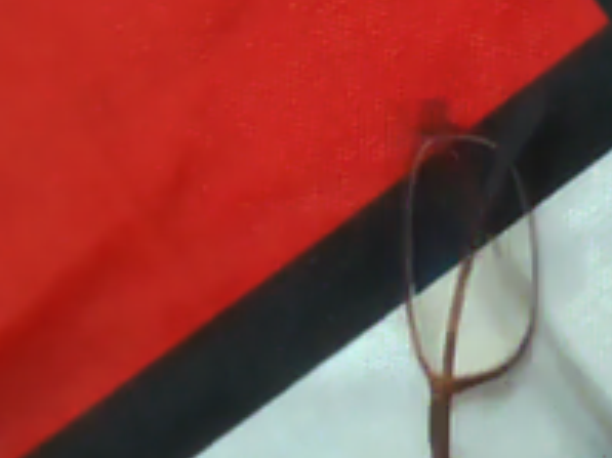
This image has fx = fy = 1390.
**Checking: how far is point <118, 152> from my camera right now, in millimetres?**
Looks like 291 mm.

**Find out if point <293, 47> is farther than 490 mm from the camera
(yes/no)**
No.

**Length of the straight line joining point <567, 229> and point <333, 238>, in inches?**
1.9 in or so.

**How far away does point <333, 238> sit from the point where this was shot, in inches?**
Somewhere near 11.1 in.

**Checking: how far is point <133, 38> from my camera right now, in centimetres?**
29.0 cm from the camera.

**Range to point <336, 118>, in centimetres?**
The camera is 28.2 cm from point <336, 118>.

